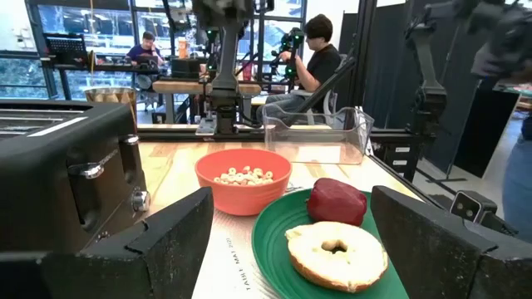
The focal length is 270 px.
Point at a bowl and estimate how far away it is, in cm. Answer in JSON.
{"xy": [241, 200], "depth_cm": 36.7}
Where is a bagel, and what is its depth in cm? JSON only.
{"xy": [346, 271], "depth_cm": 27.1}
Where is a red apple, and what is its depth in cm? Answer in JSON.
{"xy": [337, 203], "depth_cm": 35.1}
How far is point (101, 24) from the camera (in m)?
3.306
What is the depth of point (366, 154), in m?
0.722
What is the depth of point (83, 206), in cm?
25.0
